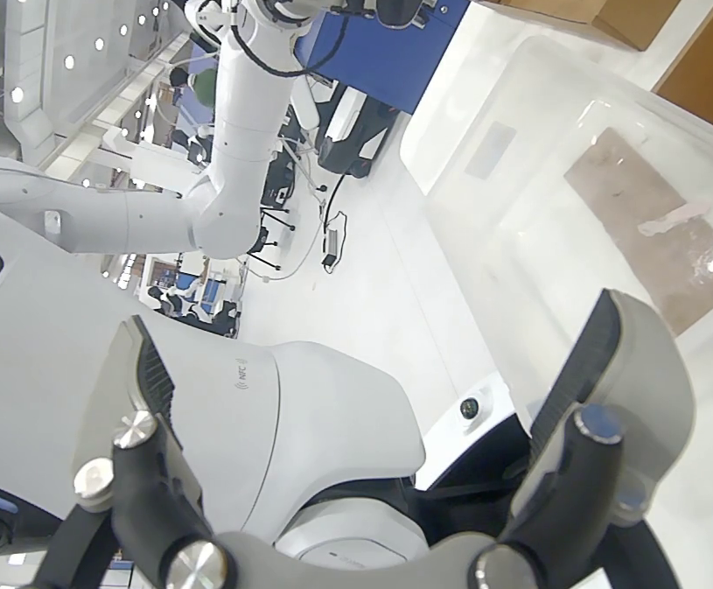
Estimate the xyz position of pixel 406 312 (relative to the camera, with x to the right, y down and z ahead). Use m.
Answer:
(0.258, 0.080, 1.977)

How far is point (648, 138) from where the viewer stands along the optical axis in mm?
347

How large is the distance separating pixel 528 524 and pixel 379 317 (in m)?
2.120

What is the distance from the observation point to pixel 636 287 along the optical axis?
12.99 inches

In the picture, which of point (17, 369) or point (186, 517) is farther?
point (17, 369)

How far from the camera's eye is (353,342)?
7.791 feet

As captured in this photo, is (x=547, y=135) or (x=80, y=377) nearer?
(x=80, y=377)

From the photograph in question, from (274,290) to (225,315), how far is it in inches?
25.68

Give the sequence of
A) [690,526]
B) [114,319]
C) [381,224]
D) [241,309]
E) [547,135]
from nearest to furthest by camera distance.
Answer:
1. [690,526]
2. [114,319]
3. [547,135]
4. [381,224]
5. [241,309]

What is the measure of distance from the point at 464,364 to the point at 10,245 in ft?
4.780

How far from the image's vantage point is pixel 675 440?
0.078 m

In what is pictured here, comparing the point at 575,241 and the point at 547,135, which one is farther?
the point at 547,135

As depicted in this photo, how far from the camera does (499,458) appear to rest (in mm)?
889

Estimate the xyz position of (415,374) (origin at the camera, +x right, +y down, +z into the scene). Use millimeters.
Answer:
(275, 342, 1825)

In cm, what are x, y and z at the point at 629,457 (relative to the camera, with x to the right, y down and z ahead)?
(5.2, 3.1, 7.9)

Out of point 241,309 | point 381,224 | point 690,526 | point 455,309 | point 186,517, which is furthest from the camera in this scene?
point 241,309

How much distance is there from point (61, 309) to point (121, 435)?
1.037 feet

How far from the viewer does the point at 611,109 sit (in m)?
0.385

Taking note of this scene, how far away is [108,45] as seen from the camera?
576.5 centimetres

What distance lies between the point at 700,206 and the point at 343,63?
4.354 feet

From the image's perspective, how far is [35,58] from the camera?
4.609 metres

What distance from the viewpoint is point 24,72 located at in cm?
453.1

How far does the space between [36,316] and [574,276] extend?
0.454m
